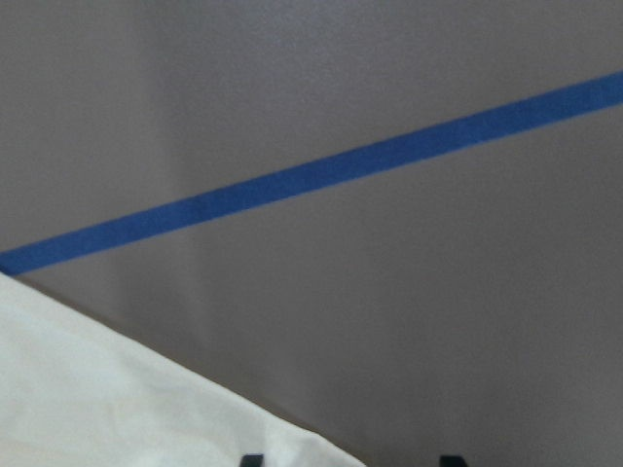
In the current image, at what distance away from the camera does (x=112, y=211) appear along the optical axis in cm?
16.7

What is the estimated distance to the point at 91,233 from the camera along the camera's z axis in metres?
0.168

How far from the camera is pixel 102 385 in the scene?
0.168 meters

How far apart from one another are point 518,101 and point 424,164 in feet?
0.118

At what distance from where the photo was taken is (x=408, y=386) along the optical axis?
0.156 m

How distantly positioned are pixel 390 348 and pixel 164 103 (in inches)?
4.67

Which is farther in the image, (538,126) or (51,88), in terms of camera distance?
(51,88)

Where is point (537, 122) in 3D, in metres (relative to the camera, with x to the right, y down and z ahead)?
(0.074, -0.036, 0.147)

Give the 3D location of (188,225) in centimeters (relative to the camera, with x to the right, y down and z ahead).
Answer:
(-4.5, -0.2, 16.3)

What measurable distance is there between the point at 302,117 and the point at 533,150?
0.078 m

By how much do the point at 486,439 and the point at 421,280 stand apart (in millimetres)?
58

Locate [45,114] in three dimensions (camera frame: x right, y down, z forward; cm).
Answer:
(-10.0, -4.4, 16.9)

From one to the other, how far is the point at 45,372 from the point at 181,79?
122 mm

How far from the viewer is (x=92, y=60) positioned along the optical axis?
16.5 cm

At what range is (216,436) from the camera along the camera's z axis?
0.162m

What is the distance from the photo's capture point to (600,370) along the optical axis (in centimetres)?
14.8

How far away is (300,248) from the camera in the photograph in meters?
0.159

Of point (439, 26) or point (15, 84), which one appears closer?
point (439, 26)

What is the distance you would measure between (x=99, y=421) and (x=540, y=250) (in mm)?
170

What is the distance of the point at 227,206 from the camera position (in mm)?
161
